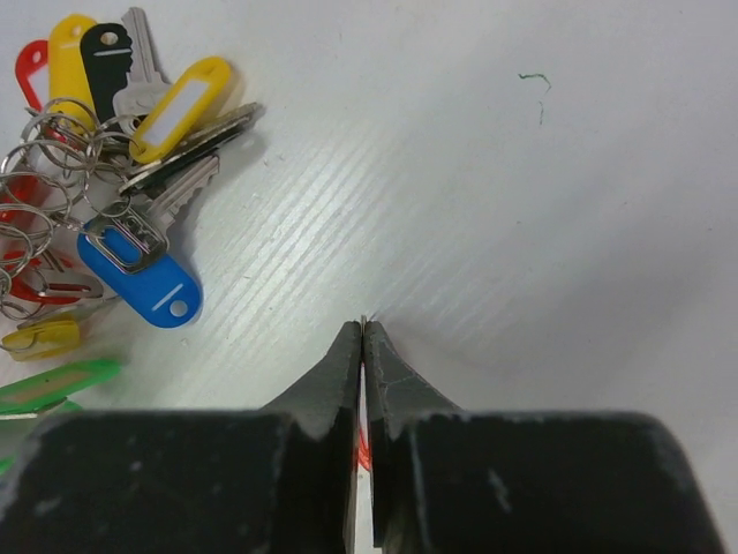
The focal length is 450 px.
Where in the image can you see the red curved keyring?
(49, 297)

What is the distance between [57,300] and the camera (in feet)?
0.491

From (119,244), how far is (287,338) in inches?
2.65

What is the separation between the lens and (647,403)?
5.68 inches

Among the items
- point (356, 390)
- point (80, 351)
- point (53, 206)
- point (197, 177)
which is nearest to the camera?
point (356, 390)

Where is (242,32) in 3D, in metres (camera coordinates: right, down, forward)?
(-0.046, -0.090, 0.163)

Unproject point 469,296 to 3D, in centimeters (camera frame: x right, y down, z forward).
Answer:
(3.4, 0.6, 15.3)

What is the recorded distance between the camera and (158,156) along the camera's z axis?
152 mm

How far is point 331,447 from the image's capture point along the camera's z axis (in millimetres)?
44

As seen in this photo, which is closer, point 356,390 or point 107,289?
point 356,390

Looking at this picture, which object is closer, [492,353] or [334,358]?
[334,358]

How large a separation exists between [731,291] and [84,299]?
0.213 meters

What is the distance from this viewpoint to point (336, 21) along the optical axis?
156 millimetres

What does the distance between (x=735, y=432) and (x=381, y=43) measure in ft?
0.560

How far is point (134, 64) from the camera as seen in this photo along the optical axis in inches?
6.65

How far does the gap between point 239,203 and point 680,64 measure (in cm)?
15.2

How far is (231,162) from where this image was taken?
16.7cm

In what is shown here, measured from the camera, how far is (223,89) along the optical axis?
16.6 centimetres
